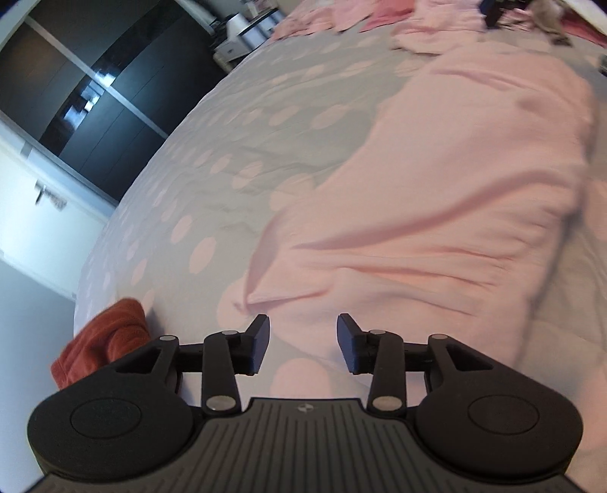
Query: What distance separates the spot at (119, 115) from the camera?
1: 3.5 metres
2: 0.8 metres
3: 1.7 metres
4: 7.4 metres
Result: 3
Query: Length of the straight line joining the spot at (119, 115) and the spot at (143, 106)?
1: 0.2 metres
2: 0.5 metres
Result: 1
Query: Find which of the spot at (397, 59) and the spot at (143, 106) lies farther from the camera.
1: the spot at (397, 59)
2: the spot at (143, 106)
Result: 2
Query: Assess if the spot at (255, 226) is at a larger distance from the camera than the spot at (263, 20).
1: No
2: Yes
Result: 1
